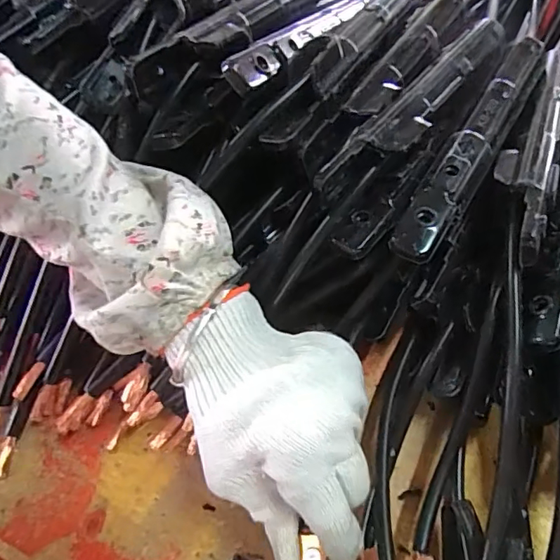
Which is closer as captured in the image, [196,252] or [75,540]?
[196,252]

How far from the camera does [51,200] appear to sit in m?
0.269

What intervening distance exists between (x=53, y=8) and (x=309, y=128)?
8.02 inches

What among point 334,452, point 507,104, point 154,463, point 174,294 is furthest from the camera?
point 154,463

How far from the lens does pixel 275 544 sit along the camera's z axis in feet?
0.800

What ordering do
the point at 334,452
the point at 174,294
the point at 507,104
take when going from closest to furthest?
the point at 334,452
the point at 174,294
the point at 507,104

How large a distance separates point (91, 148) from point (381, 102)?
0.545 ft

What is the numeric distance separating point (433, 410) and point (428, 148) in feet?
0.556

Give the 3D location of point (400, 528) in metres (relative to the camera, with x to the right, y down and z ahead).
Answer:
(0.074, 0.150, 0.289)

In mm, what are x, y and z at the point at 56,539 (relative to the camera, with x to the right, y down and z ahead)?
(-128, 155, 319)

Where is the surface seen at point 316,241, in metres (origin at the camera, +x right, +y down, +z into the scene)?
(0.024, -0.022, 0.292)

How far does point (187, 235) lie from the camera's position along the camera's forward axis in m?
0.263

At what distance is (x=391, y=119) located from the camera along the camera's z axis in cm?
28.8

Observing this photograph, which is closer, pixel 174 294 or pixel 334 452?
pixel 334 452

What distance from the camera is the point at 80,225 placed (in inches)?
10.26

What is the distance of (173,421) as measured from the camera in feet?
1.101

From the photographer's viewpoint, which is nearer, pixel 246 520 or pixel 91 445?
pixel 246 520

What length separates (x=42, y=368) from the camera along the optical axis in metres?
0.343

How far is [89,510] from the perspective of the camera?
0.322 m

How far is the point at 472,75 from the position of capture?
0.317m

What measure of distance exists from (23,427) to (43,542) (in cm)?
7.1

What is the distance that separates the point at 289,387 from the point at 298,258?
8.6 cm

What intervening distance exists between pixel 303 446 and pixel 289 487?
22 mm
